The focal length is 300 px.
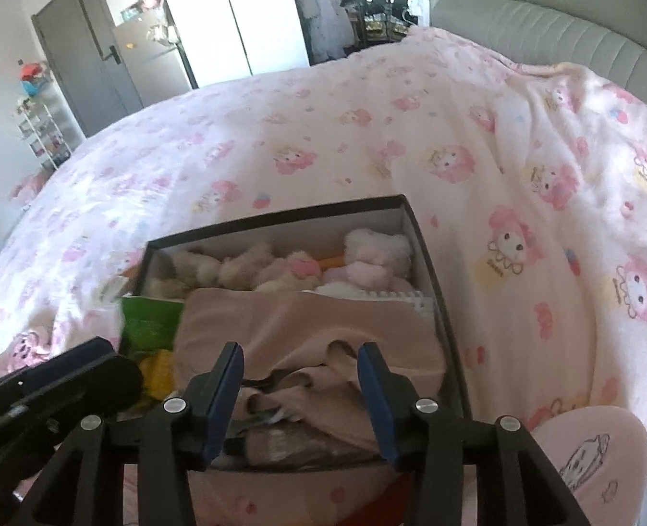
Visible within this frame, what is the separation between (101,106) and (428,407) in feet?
10.38

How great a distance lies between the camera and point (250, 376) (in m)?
0.18

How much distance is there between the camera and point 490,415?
205 millimetres

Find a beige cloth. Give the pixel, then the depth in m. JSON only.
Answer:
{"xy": [303, 327], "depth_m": 0.208}

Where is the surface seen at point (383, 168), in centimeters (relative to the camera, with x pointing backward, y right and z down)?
(-48.1, 10.2, -16.0)

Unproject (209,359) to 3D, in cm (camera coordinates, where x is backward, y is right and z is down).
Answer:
(-19.4, -8.1, 7.0)

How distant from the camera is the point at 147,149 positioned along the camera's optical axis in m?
0.75

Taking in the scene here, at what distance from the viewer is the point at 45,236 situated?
1.874 ft

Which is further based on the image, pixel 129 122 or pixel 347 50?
pixel 347 50

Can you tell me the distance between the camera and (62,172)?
90.2cm

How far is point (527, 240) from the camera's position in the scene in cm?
25.8

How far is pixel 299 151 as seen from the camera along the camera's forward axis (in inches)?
21.82

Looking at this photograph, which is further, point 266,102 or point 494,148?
point 266,102

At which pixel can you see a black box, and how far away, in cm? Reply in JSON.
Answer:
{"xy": [284, 219], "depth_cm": 30.5}

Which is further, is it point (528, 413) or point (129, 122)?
point (129, 122)

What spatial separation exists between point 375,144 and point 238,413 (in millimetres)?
503

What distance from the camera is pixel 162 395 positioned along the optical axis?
0.703 ft

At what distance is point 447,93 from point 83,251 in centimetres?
83.6

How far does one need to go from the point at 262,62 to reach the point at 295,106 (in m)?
1.26
